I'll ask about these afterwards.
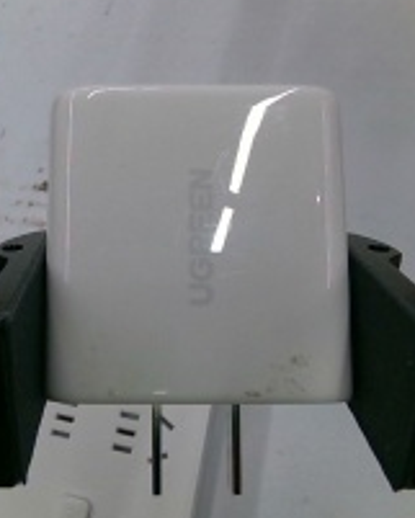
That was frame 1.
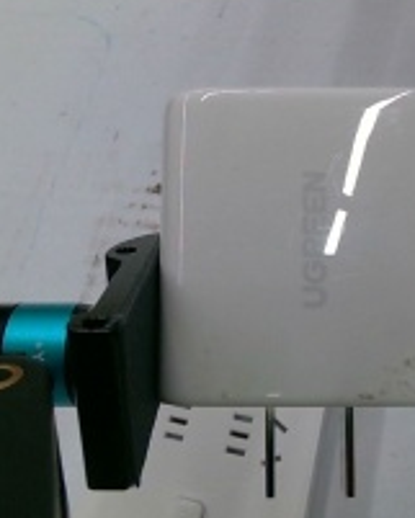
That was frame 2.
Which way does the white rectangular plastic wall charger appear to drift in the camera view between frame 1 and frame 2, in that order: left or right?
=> right
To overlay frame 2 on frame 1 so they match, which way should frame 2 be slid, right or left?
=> left
